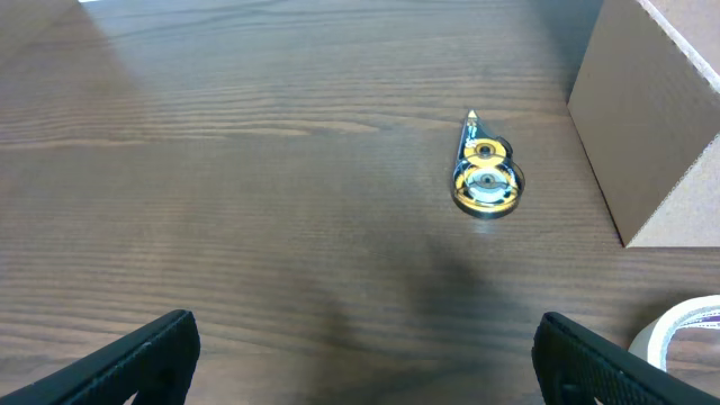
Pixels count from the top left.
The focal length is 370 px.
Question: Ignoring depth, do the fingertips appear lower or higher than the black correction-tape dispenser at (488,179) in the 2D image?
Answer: Lower.

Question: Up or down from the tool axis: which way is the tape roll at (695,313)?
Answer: down

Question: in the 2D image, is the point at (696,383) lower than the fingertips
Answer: Yes.

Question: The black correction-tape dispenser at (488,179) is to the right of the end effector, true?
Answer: Yes.

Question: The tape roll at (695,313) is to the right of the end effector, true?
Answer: Yes.

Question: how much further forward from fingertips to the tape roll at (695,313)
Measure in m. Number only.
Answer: 0.058

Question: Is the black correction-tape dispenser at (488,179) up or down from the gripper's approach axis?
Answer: down

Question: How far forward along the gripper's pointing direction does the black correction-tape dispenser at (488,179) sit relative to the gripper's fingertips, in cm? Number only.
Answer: 15.6

